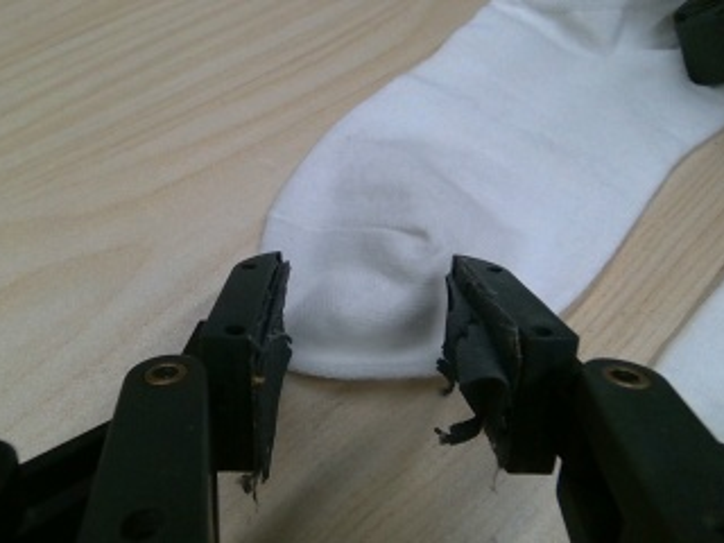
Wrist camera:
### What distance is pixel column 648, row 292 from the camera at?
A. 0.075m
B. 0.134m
B

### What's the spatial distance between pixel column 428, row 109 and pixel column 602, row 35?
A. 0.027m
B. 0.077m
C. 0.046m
B

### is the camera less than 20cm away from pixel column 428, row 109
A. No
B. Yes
B

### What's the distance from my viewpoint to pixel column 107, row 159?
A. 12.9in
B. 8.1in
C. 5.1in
C

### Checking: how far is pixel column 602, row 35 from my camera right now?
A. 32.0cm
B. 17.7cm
B

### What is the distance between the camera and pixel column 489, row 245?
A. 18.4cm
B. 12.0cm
B

